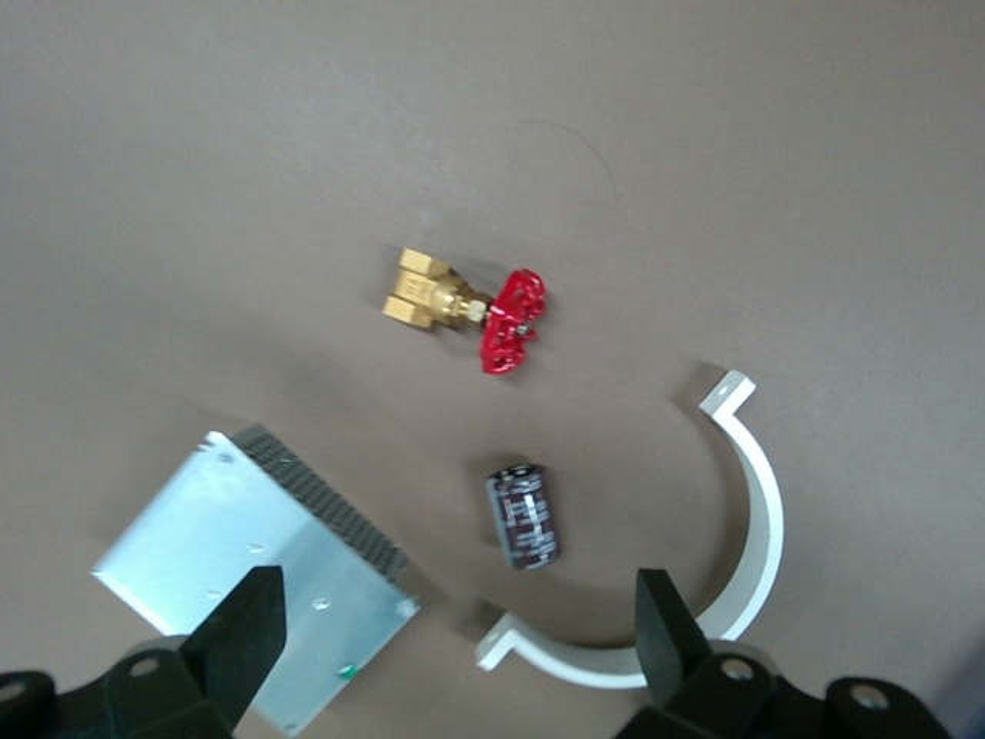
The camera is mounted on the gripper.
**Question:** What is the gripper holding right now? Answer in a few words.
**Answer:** Nothing

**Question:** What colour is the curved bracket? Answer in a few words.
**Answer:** White

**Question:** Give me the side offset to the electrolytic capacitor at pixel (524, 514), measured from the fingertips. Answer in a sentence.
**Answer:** Measured left/right from the fingertips, the electrolytic capacitor at pixel (524, 514) sits 23 millimetres to the right.

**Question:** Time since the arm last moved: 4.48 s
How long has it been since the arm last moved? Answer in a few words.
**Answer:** 4.48 s

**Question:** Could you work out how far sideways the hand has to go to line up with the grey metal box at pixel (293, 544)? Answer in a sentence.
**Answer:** To be in line with the grey metal box at pixel (293, 544), the fingertips should slide 88 millimetres to the left.

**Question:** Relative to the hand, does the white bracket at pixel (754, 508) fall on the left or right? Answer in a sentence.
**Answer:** In the photo, the white bracket at pixel (754, 508) is found to the right of the gripper.

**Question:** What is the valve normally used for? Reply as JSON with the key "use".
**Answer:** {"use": "controlling the flow of liquid or gas through a pipe"}

